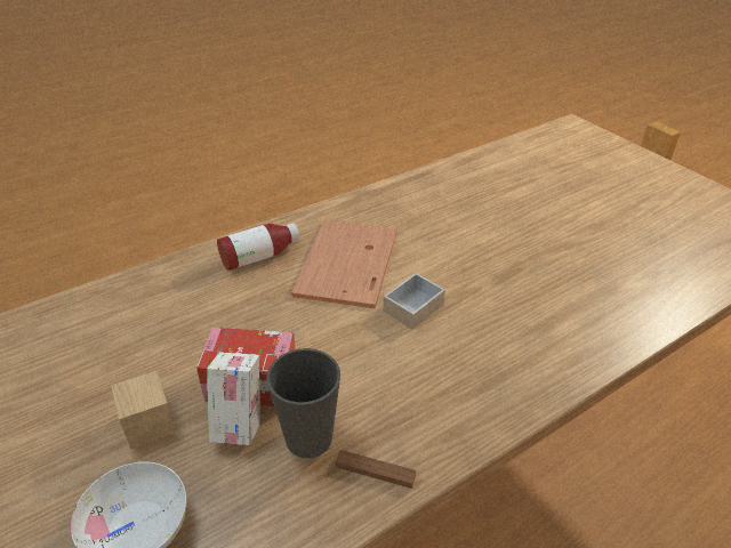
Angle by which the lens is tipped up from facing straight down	51°
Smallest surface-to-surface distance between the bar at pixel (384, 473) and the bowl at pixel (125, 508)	6.2 inches
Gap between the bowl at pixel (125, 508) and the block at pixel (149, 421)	1.8 inches
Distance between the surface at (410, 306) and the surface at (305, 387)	9.5 inches
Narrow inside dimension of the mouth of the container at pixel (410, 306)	1.9 inches
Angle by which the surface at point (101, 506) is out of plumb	47°
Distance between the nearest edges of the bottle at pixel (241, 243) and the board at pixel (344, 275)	0.9 inches
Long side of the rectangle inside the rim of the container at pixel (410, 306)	2.6 inches
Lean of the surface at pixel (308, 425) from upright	6°
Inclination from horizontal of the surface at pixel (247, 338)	0°
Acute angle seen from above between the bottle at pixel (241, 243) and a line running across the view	30°
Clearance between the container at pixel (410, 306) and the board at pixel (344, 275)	0.5 inches
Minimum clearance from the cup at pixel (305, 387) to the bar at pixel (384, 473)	0.6 inches
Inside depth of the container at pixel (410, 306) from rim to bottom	1.0 inches
